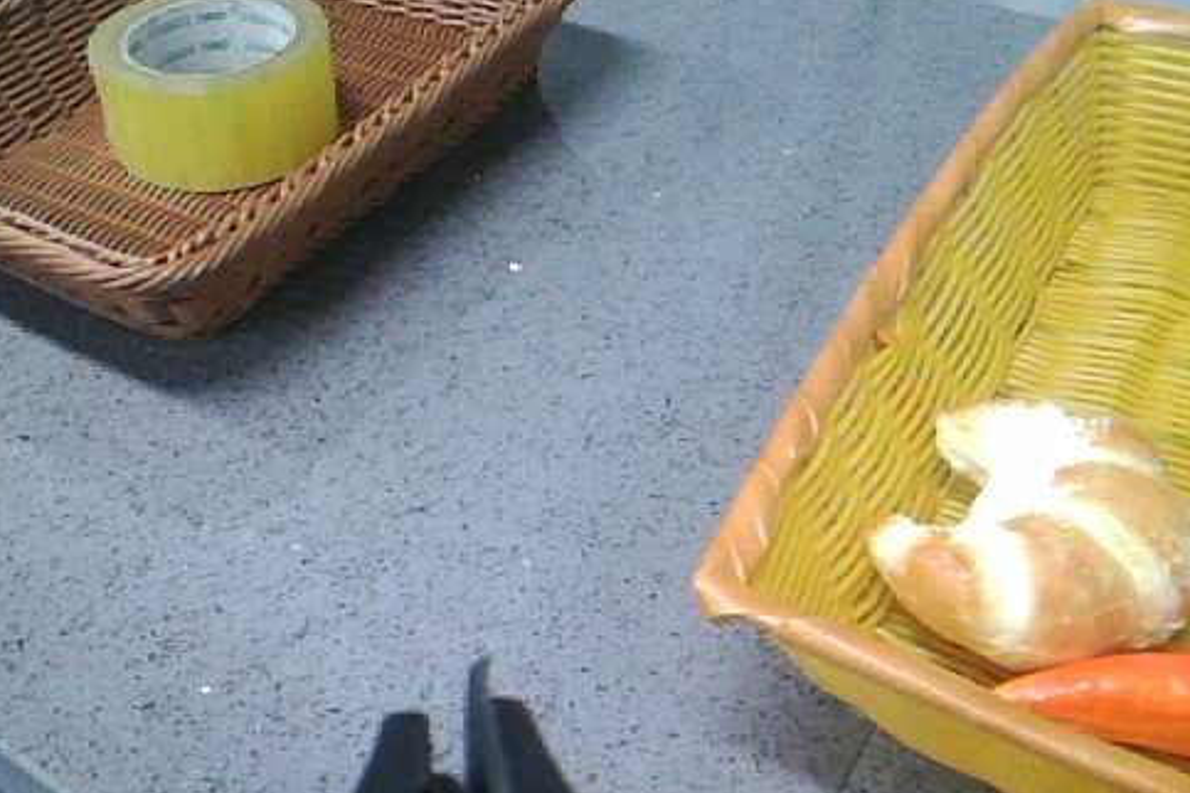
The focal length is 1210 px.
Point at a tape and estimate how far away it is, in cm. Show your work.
Location: (259, 72)
Endpoints: (101, 104), (331, 71)
Span in pixels = sqrt((331 - 101)^2 + (104 - 71)^2) = 232 px
Real span ≈ 10.4 cm
Distance = focal length * real span / span in pixels = 1210 * 10.4 / 232 = 54.2 cm
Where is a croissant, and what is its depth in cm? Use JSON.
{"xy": [1075, 557], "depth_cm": 32.5}
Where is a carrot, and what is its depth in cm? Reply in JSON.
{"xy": [1151, 700], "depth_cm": 31.4}
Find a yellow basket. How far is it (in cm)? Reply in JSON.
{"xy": [1060, 264], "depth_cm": 48.9}
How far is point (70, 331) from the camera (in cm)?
51.4
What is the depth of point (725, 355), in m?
0.481
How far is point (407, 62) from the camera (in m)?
0.641
